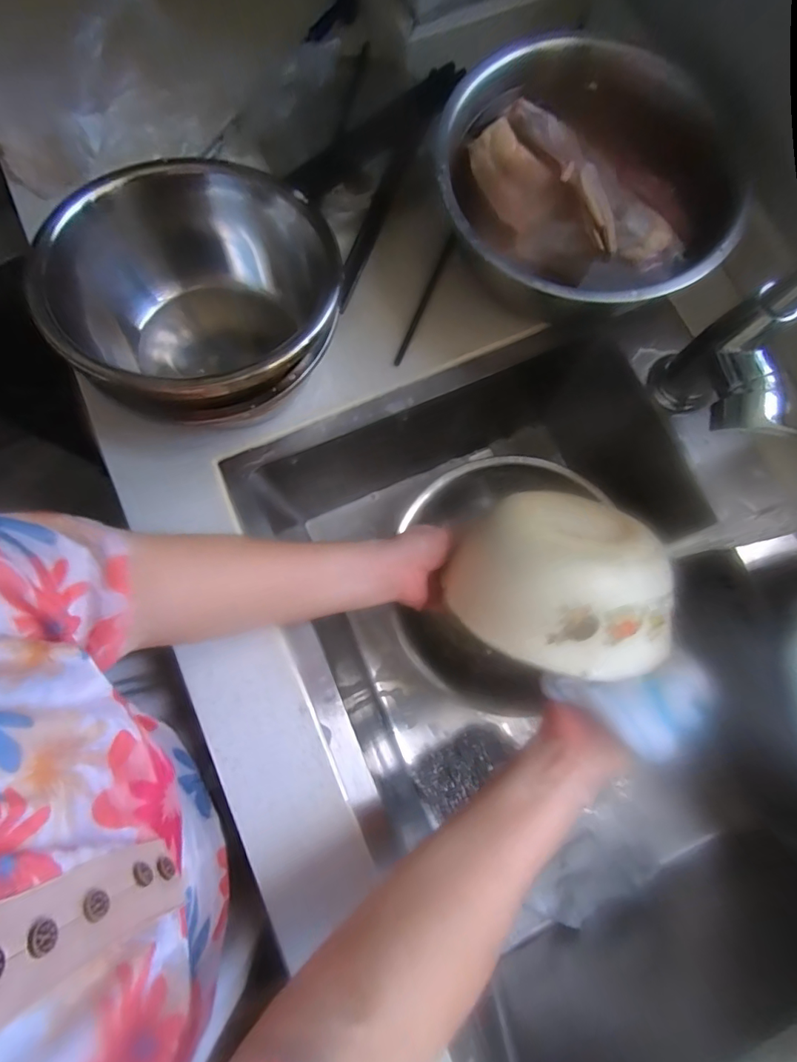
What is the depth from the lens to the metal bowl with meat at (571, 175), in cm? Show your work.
Edges: (436, 177), (741, 177)
True size across the line of sight ≈ 26.2 cm
Apparent size = 741 - 436 = 305 px
Focal length ≈ 470 px
Depth = focal length · true size / apparent size = 470 · 26.2 / 305 = 40.4 cm
